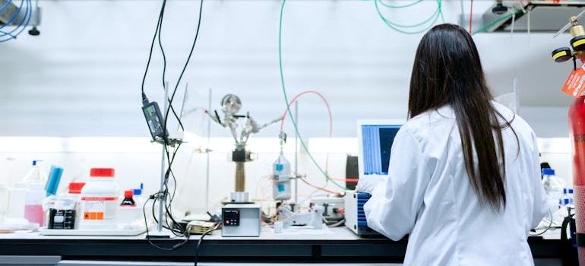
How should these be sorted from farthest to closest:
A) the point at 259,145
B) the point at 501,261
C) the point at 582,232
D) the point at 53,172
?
the point at 259,145, the point at 53,172, the point at 582,232, the point at 501,261

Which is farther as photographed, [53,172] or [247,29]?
[247,29]

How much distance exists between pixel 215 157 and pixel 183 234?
2.86 feet

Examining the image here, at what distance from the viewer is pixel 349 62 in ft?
7.25

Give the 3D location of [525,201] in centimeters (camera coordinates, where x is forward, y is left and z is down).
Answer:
(97, -62, 18)

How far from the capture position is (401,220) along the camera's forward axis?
3.24 feet

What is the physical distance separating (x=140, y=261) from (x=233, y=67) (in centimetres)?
130

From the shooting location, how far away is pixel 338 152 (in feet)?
6.89

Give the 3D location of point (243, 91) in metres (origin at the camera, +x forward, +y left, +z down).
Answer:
(2.19, 0.30, -0.25)

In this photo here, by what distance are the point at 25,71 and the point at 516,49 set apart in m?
3.00

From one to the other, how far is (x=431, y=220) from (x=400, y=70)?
56.8 inches

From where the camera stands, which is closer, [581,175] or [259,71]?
[581,175]

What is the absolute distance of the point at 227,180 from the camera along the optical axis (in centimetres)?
206

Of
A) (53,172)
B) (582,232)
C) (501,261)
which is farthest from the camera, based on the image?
(53,172)

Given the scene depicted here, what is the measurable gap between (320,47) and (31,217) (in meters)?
1.69

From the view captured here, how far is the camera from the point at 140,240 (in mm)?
1200

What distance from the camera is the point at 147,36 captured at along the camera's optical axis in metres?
2.24

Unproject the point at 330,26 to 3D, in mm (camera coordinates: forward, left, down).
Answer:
(2242, -233, -658)

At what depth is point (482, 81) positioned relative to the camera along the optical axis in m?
1.00

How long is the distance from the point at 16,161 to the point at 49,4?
3.25 ft

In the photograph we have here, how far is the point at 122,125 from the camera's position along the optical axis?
2154 millimetres

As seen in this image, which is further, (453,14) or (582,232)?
(453,14)

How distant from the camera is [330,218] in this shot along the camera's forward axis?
63.0 inches
